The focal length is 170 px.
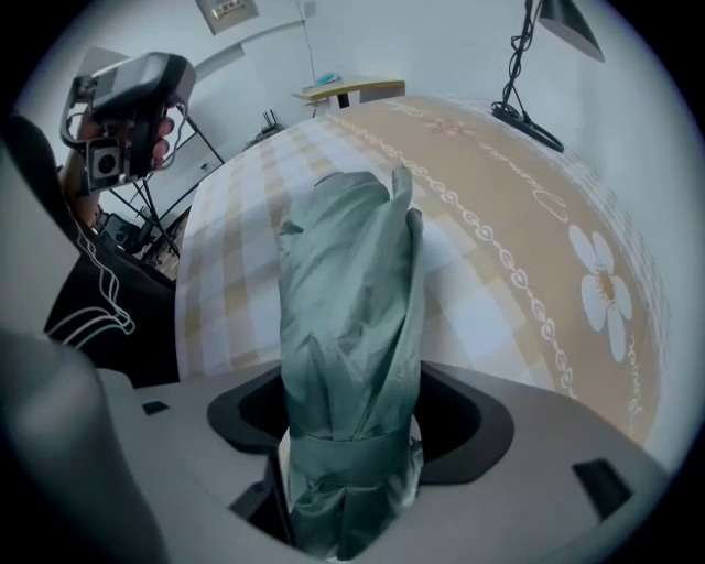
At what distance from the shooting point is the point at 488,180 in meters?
0.143

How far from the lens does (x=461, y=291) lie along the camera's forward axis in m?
0.112

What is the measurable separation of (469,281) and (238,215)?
25.3 centimetres

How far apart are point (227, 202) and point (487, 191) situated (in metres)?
0.329

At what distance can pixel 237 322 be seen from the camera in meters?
0.128

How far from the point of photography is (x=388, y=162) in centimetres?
16.8

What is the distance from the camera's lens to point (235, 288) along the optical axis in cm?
14.0

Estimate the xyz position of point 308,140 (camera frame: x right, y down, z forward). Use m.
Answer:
(-0.067, -0.224, 0.216)

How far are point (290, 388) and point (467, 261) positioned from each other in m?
0.146

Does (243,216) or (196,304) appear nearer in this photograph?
(196,304)

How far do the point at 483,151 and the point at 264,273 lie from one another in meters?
0.319

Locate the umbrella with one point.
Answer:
(354, 320)

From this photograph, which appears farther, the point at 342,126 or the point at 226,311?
the point at 342,126

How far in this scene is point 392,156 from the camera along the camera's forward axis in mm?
171

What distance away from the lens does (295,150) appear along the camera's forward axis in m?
0.210

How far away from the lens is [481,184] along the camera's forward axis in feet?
0.465

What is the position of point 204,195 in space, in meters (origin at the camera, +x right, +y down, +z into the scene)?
(-0.257, -0.149, 0.217)

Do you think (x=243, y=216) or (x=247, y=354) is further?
(x=243, y=216)
